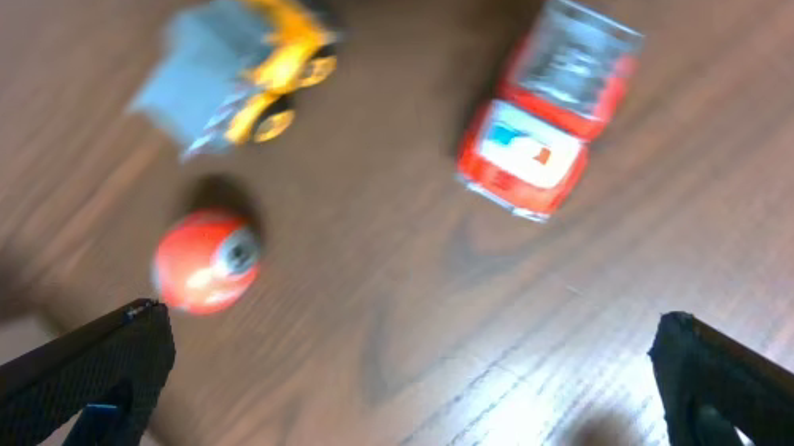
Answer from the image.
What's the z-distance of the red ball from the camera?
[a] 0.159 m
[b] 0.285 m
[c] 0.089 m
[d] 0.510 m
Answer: b
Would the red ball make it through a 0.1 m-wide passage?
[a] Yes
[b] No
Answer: a
